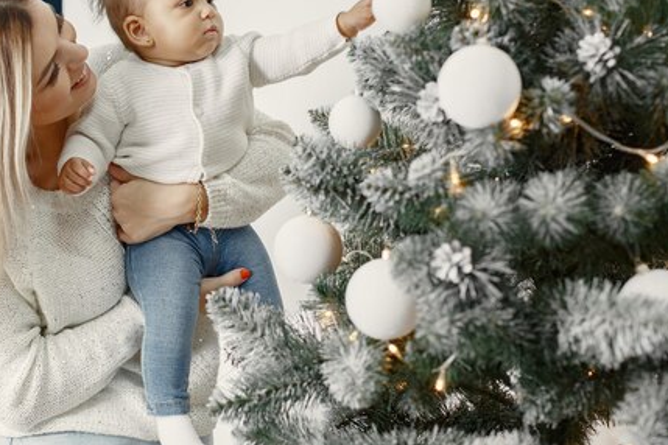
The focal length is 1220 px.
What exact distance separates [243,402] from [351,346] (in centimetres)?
14

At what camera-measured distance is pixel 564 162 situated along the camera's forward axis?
105cm

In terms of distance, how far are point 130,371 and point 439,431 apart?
53cm

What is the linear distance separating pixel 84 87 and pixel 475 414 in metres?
0.57

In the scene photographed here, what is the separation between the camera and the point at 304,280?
3.68 feet

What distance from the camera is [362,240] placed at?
3.93ft

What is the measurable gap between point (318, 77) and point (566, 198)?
1154mm

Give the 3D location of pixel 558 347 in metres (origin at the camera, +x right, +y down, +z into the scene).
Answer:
(0.18, 0.10, 0.97)

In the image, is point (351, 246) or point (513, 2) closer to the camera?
point (513, 2)

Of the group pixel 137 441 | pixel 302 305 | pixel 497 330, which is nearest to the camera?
pixel 497 330

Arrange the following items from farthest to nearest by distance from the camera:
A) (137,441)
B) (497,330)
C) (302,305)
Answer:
1. (137,441)
2. (302,305)
3. (497,330)

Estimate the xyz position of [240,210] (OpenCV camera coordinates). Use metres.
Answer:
(-0.11, -0.01, 1.48)

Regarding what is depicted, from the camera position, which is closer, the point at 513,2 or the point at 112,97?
the point at 513,2

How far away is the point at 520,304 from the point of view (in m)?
0.98

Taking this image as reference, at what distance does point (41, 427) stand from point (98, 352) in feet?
0.37

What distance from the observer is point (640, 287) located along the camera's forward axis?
91 centimetres

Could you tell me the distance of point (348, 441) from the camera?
1038mm

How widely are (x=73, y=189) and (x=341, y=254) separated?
0.36 metres

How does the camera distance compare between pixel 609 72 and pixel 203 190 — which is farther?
pixel 203 190

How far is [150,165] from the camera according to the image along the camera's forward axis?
146cm

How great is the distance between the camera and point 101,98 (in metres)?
1.43

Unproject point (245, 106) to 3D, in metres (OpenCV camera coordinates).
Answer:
(-0.11, -0.14, 1.50)

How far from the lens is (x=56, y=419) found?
140 centimetres
